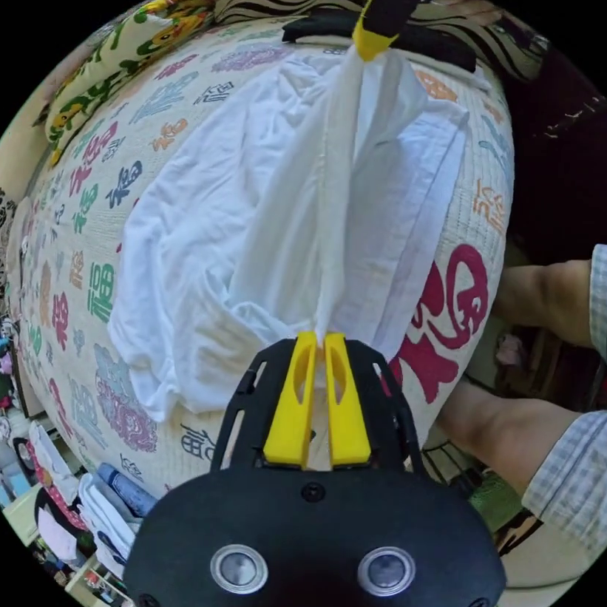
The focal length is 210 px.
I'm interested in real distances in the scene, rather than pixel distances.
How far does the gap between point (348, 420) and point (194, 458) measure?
26.7cm

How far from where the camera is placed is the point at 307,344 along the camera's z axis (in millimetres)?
108

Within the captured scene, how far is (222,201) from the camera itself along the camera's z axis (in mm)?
191

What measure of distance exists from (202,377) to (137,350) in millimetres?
90

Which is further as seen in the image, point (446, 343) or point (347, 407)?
point (446, 343)

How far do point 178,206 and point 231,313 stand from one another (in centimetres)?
14.4

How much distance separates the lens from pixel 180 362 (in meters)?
0.18

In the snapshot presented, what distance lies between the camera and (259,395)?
77 mm

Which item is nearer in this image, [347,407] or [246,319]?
[347,407]

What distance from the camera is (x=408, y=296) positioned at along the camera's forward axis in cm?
16.8

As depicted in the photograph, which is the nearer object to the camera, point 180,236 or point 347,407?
point 347,407

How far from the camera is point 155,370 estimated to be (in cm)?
18.6

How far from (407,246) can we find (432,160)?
4.27 inches

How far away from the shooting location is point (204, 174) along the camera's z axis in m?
0.20

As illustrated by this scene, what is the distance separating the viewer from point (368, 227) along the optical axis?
17.3 cm

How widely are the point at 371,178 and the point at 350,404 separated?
0.19 meters

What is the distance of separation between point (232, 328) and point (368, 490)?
6.23 inches

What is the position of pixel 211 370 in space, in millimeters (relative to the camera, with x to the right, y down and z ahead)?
(-87, 60, 177)

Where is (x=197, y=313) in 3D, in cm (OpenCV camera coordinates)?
(-9.8, 0.7, 17.9)

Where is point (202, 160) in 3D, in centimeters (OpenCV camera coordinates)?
(-11.9, -16.8, 19.6)

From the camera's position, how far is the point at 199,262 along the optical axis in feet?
0.63
